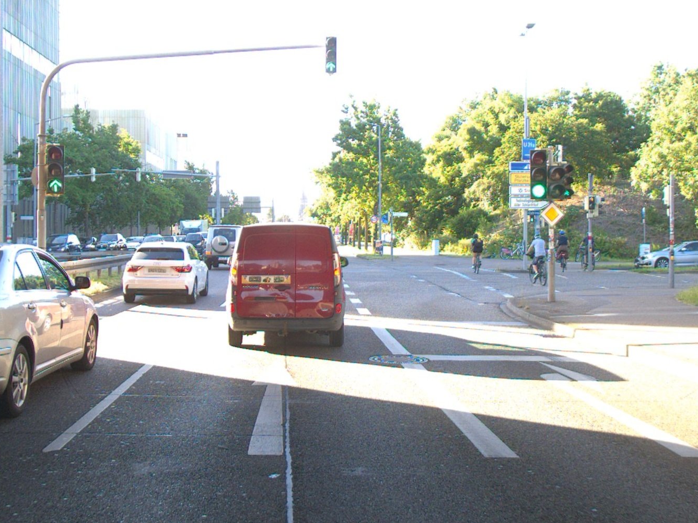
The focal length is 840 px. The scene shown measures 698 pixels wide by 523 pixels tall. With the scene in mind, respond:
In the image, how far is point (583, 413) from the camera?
25.9 feet

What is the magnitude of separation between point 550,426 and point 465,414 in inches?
30.8

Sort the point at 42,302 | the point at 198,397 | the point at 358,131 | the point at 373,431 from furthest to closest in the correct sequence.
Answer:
1. the point at 358,131
2. the point at 198,397
3. the point at 42,302
4. the point at 373,431

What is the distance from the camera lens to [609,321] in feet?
49.3

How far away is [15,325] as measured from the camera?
6.98 metres

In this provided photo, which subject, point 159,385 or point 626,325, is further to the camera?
point 626,325

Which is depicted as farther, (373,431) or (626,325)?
(626,325)

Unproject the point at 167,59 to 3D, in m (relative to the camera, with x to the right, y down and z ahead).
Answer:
(-4.30, -4.56, 19.70)

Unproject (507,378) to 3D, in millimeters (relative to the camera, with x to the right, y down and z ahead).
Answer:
(1800, 1270, 9727)

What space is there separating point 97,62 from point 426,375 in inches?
523

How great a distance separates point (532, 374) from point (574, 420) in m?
2.47

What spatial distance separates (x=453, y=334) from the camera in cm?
1422

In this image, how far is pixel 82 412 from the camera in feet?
24.6

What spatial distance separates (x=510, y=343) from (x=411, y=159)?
53812mm

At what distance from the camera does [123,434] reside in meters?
6.72

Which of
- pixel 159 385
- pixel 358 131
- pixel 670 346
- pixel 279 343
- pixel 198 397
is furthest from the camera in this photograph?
pixel 358 131

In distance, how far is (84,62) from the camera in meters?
19.7

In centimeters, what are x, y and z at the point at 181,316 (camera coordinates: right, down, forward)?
(-342, 106, 1706)

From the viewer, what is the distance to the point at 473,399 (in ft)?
27.9

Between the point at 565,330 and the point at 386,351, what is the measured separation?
4.48m

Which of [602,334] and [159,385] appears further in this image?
[602,334]

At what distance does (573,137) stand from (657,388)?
2222 inches

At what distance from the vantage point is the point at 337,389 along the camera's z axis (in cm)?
892
